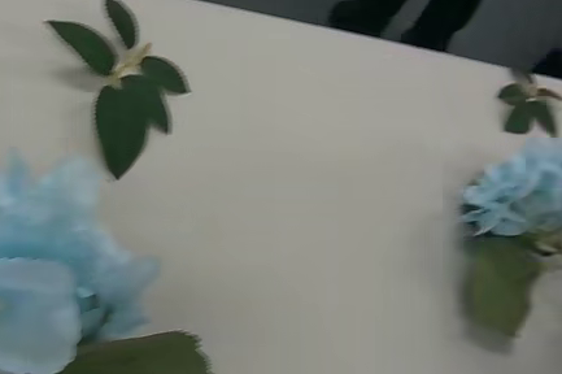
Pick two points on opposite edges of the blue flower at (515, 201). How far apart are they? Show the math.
Physical size ≈ 7.5 cm
Edge pixels: (515, 156), (515, 235)
Size in the image = 235 - 156 = 79 px
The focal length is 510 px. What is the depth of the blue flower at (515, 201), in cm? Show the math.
Distance = focal length × physical size / size in the image = 510 × 7.5 / 79 = 48.4 cm
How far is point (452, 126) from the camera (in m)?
0.569
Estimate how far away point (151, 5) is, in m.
0.470
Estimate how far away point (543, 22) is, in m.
2.768
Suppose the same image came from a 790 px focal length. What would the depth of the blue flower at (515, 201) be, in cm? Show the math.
Distance = focal length × physical size / size in the image = 790 × 7.5 / 79 = 75.0 cm
